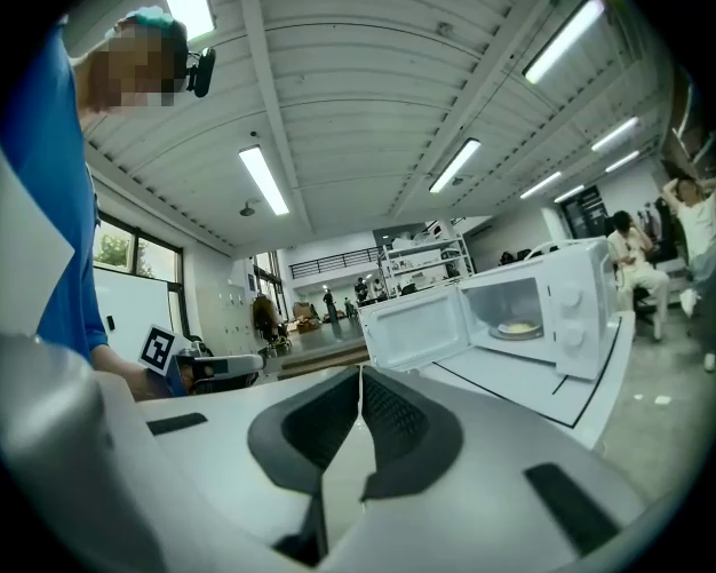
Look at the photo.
The distance from the camera to point (305, 219) exceeds that to point (336, 427) by 2.72m.
Seen from the camera, point (360, 152) lies at a depth of 1.86m.
The distance from the camera to point (380, 197) is 3.02m.
In camera coordinates, point (235, 245) has a depth of 3.20m.
The camera depth at point (350, 304) is 4.06m.
From where the picture was taken, point (292, 231) is about 3.35m away.
The distance separating point (380, 197) and point (292, 231) is roughly 1.89m.
As the crow flies, point (305, 219) to point (360, 152) is 1.43m.
